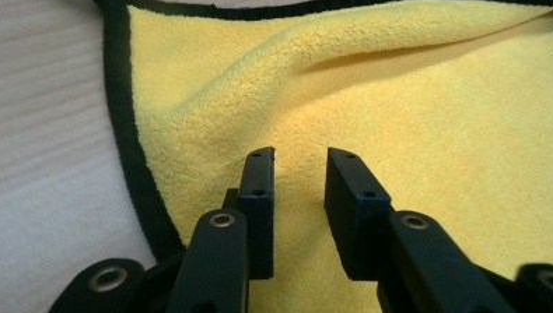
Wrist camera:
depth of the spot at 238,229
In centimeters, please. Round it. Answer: 7 cm
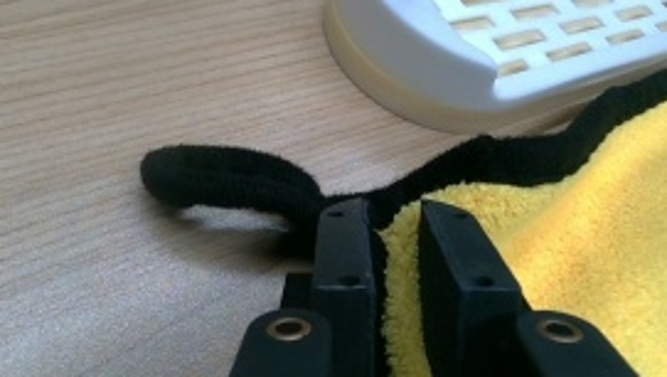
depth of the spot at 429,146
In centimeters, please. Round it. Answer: 14 cm
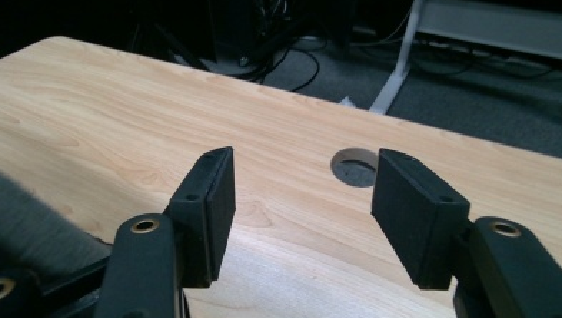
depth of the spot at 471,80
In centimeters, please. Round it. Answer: 148 cm
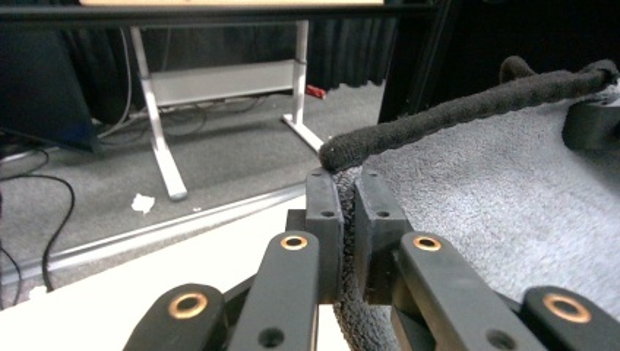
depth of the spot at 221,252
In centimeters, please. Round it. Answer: 36 cm
